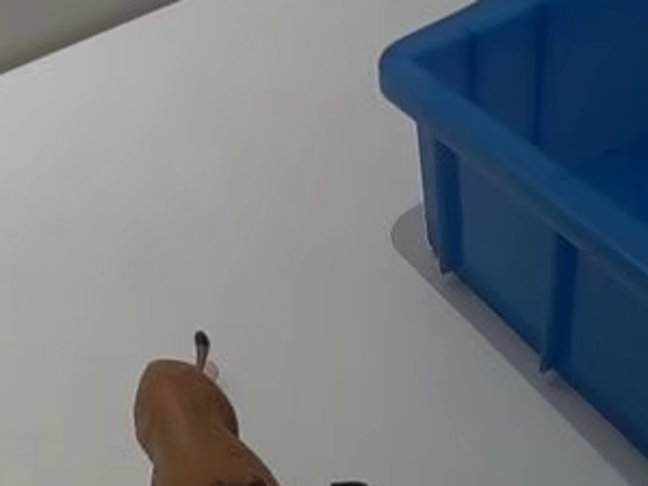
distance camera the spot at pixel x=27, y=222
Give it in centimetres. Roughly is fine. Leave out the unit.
31
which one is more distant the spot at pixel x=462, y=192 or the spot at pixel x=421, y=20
spot at pixel x=421, y=20
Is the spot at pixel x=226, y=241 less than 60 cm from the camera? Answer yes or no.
Yes
